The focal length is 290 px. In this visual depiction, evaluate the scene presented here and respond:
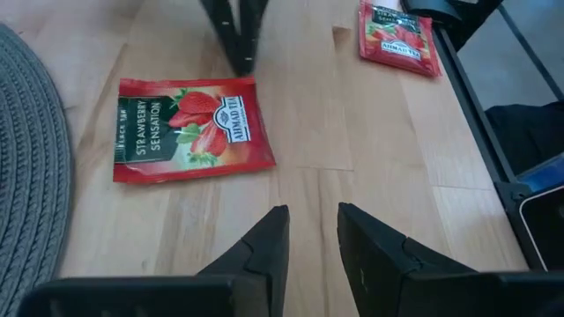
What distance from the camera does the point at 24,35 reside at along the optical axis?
16.9cm

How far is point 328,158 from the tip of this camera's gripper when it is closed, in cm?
5.7

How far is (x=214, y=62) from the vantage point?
0.186 meters

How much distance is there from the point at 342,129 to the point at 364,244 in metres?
0.106

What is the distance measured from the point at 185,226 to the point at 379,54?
0.584 feet

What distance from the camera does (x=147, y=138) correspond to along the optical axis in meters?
0.146

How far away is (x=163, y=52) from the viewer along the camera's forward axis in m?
0.182

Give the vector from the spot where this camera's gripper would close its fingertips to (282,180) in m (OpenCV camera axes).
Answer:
(-0.011, -0.009, 0.039)

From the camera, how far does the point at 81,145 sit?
0.139 metres

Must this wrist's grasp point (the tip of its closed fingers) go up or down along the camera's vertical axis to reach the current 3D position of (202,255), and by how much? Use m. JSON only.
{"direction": "down", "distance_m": 0.022}

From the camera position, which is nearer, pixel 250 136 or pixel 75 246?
pixel 75 246

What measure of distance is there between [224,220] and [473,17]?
0.545 meters

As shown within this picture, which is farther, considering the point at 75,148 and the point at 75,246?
the point at 75,148

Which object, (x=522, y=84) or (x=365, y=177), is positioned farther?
(x=522, y=84)

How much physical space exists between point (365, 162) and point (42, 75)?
0.186 meters

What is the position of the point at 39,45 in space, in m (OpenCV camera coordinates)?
(-0.145, -0.069, 0.167)

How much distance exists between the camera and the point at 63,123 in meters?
0.142

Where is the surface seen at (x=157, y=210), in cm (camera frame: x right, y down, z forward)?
(-5.8, 2.3, 13.0)

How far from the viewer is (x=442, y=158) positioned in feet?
0.579

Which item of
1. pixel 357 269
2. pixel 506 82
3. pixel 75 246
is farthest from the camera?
pixel 506 82

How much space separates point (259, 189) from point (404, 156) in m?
0.091

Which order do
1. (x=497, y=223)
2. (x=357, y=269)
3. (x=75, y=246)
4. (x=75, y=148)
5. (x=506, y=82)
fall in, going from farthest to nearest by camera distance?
1. (x=506, y=82)
2. (x=497, y=223)
3. (x=75, y=148)
4. (x=75, y=246)
5. (x=357, y=269)

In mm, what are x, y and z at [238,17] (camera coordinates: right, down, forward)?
(-29, -92, 180)

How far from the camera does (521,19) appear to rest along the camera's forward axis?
2.058m

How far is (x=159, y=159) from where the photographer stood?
0.462 ft

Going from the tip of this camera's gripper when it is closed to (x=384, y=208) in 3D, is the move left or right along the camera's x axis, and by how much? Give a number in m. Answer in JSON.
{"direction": "right", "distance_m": 0.043}

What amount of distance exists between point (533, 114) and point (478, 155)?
49.5 cm
